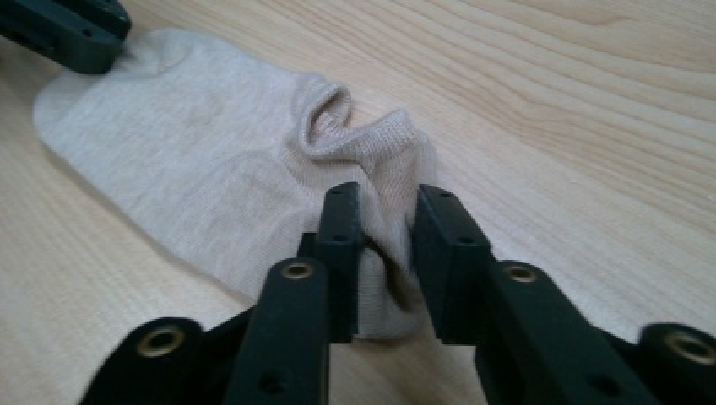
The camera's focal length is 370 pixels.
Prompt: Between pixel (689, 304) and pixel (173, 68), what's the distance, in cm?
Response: 18.2 cm.

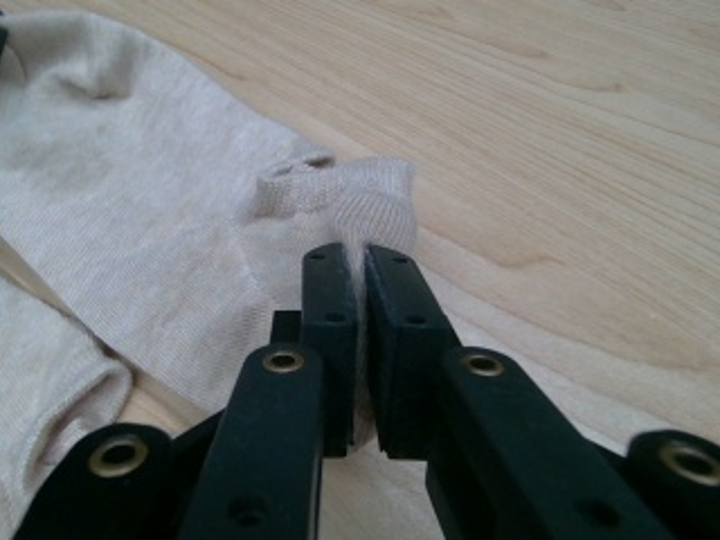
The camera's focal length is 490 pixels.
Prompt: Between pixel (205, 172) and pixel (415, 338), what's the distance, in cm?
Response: 9.9 cm.

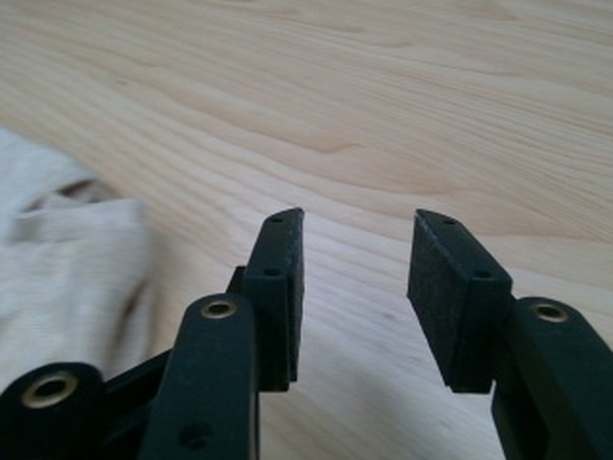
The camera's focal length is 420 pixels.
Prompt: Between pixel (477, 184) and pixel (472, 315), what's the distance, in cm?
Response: 11.8 cm.

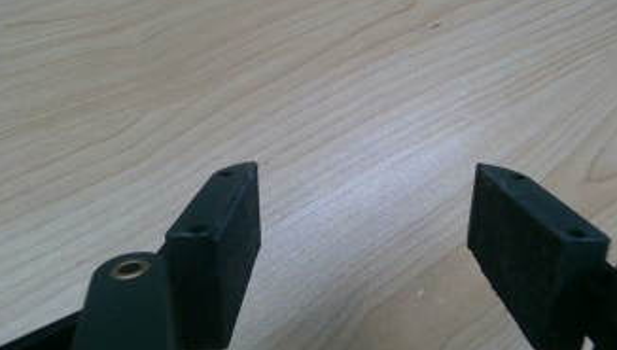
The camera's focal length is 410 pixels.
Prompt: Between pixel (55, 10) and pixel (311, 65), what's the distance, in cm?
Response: 14.2 cm.

